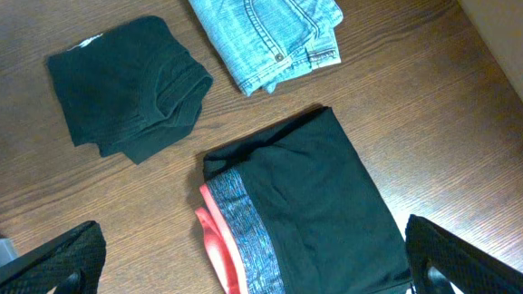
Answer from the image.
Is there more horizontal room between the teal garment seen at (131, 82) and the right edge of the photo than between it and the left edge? yes
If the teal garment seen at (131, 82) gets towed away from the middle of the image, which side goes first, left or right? left
